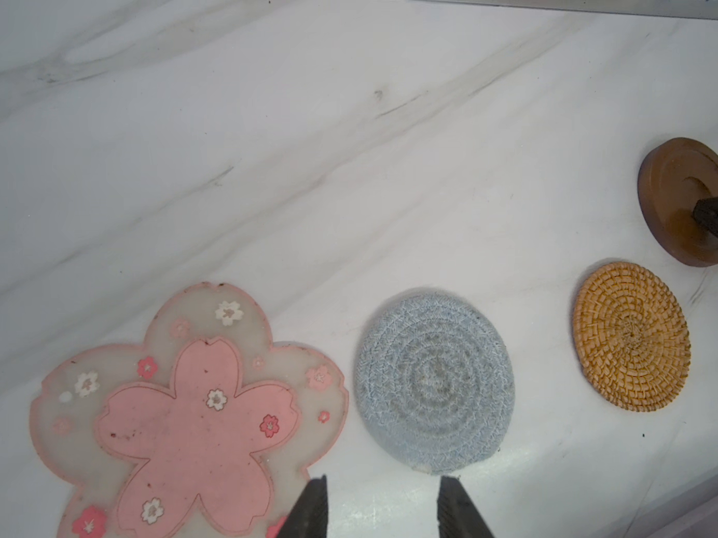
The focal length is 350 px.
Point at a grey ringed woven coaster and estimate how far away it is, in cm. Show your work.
Position in the image: (432, 367)
Endpoints: (359, 410), (507, 354)
Span in pixels = √((507 - 359)² + (410 - 354)²) = 158 px
Actual span ≈ 10.5 cm
Depth = focal length × actual span / span in pixels = 350 × 10.5 / 158 = 23.3 cm
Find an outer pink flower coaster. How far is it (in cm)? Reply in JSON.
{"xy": [183, 427], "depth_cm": 18.6}
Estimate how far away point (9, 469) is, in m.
0.166
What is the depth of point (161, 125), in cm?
21.2
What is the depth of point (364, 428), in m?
0.209
